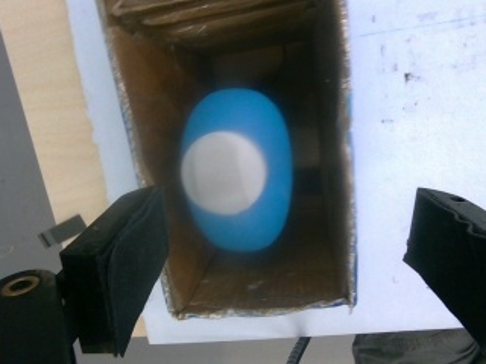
Does sliding the box at (192, 49) across to the blue bulb bring it closer to the camera or take it farther from the camera? Closer.
On screen, must the blue bulb move down or up to reach the box at (192, 49)? Up.
